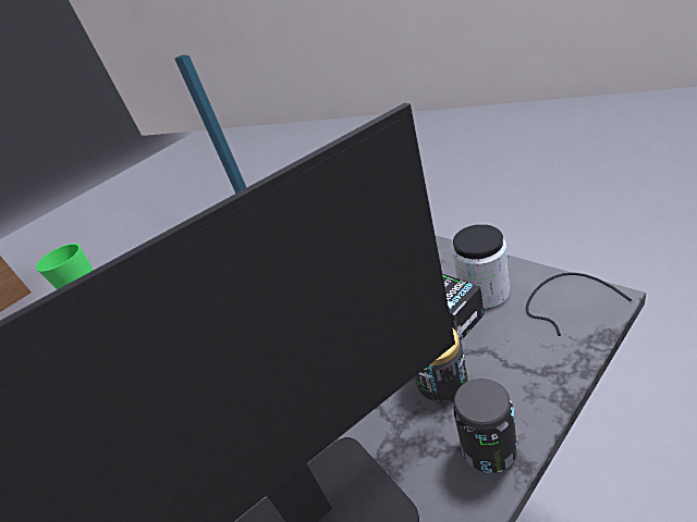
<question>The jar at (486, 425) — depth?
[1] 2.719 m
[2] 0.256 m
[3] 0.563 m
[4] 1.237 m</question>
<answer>3</answer>
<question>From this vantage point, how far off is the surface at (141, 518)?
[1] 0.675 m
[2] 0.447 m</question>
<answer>2</answer>
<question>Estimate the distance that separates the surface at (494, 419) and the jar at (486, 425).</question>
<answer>0.013 m.</answer>
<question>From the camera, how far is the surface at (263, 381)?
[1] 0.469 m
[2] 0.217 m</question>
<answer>1</answer>
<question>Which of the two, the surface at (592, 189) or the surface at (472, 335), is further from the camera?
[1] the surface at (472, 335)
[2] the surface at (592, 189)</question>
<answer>2</answer>
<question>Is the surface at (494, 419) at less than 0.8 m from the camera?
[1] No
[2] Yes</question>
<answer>2</answer>
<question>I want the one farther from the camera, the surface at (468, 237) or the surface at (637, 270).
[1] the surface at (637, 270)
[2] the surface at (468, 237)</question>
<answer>1</answer>
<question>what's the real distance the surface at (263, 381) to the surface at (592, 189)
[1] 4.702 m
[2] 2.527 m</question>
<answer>2</answer>
